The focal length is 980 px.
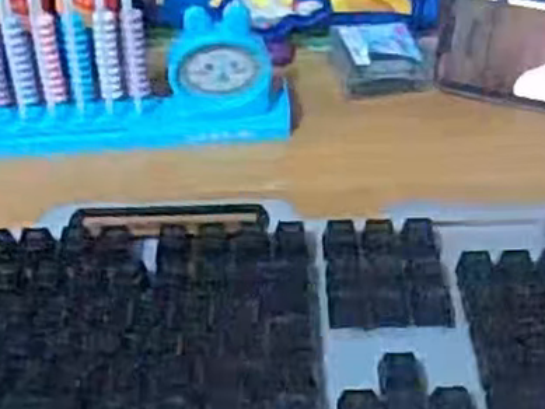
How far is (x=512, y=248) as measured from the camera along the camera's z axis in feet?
1.531

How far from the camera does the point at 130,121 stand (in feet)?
1.950

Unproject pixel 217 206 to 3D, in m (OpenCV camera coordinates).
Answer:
(-0.028, 0.001, 0.504)

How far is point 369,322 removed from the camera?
44.7 centimetres

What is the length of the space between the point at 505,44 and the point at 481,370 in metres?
0.264

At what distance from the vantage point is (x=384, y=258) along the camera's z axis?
0.468 m

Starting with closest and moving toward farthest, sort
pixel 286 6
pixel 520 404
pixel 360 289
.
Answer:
pixel 520 404
pixel 360 289
pixel 286 6

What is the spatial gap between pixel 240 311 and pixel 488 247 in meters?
0.125

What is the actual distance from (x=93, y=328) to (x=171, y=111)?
19.5 cm

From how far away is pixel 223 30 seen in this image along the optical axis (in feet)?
1.883

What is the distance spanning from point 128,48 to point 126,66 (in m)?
0.014

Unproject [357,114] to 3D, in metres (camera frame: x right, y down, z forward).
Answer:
(0.059, -0.062, 0.672)

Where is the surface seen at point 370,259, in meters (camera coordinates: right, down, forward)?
(0.047, 0.026, 0.468)

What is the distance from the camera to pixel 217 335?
431mm

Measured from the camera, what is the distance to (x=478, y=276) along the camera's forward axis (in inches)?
17.98

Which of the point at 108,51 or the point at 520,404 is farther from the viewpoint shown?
the point at 108,51

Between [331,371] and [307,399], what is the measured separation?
1.9 cm

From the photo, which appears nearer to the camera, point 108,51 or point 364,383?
point 364,383

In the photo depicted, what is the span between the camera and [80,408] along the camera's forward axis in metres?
0.408

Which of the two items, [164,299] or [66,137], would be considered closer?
[164,299]

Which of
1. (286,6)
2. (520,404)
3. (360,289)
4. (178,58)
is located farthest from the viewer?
(286,6)

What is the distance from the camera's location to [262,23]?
25.87 inches
